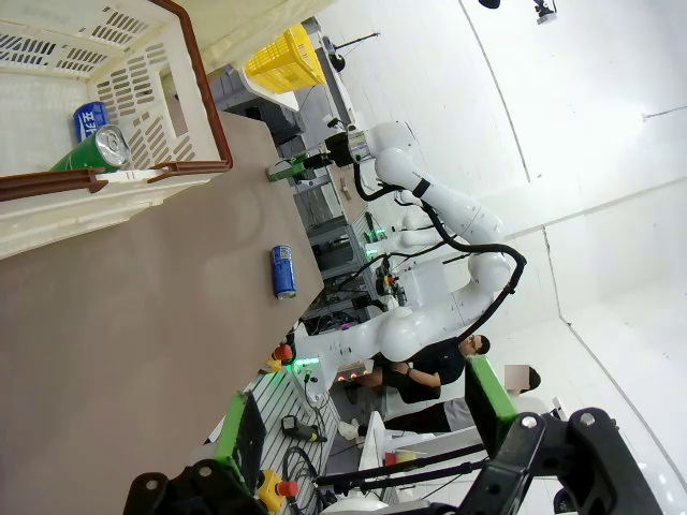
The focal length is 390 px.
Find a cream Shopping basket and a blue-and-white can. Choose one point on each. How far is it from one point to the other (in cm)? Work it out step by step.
Cream Shopping basket: at (203, 108), depth ≈ 44.9 cm
Blue-and-white can: at (282, 269), depth ≈ 96.7 cm
Gap in the image plane ≈ 21.5 cm
Depth gap = 96.7 - 44.9 = 51.8 cm
Straight-line distance = sqrt(gap in the image plane^2 + depth gap^2) = sqrt(21.5^2 + 51.8^2) = 56.1 cm
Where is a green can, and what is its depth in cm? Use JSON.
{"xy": [91, 151], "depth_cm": 32.9}
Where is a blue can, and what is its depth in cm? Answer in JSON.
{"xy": [91, 117], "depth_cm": 42.9}
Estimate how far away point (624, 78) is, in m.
3.56
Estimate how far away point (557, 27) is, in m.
3.59
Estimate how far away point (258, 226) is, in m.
0.97
